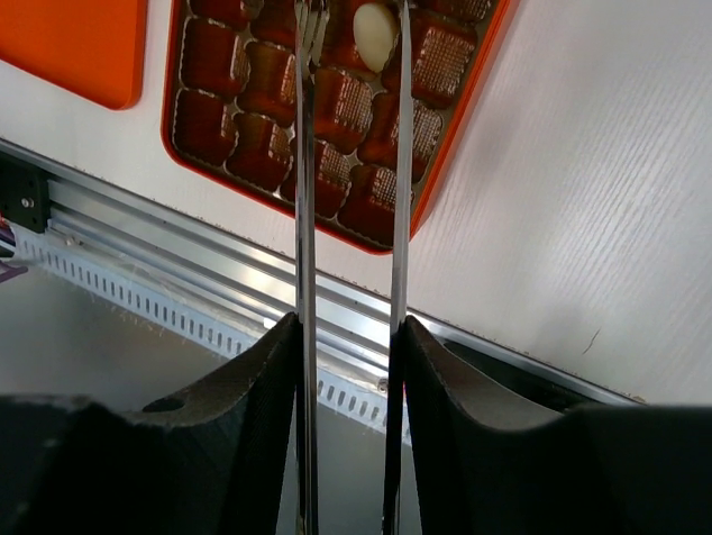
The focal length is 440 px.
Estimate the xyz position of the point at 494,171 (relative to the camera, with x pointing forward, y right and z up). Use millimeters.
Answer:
(283, 90, 62)

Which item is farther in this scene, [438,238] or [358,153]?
[438,238]

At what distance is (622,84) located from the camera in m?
0.241

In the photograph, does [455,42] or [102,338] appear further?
[102,338]

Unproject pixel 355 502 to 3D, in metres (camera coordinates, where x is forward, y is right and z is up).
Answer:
(0.449, -0.001, -0.241)

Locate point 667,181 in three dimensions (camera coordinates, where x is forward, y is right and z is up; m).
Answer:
(0.251, 0.181, 0.050)

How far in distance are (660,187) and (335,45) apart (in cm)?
21.4

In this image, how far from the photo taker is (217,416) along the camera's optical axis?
0.061m

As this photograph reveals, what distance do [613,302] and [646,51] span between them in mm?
150

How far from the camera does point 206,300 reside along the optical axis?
41.5cm

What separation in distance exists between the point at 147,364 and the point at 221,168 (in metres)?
0.289

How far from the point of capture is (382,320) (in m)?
0.356

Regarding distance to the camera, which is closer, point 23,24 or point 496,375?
point 496,375

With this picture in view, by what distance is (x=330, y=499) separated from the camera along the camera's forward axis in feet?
1.507

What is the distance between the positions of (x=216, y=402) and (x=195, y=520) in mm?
19

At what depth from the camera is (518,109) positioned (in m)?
0.265

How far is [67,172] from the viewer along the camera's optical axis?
41.9 centimetres

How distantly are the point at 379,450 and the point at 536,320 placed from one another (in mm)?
196

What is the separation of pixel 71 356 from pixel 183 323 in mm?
203

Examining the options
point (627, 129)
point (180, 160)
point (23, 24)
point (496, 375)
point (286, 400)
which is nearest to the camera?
point (286, 400)

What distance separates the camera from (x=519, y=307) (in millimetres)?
312

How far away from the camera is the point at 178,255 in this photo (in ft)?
1.336

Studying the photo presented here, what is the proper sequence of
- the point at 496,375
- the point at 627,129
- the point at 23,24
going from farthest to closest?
1. the point at 23,24
2. the point at 496,375
3. the point at 627,129
